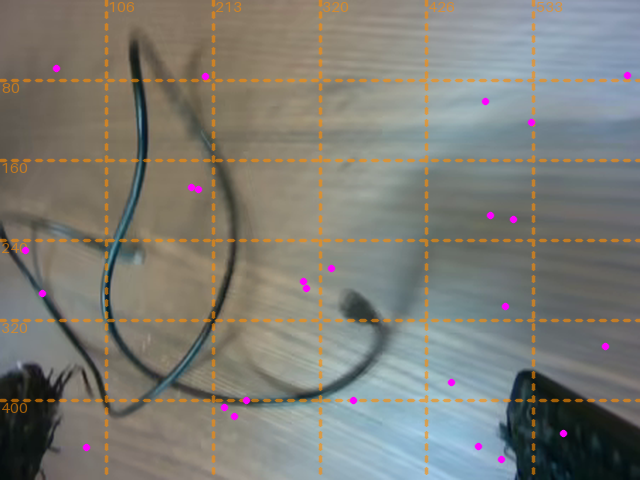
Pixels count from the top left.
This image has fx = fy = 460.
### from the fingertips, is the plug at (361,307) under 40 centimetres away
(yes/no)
yes

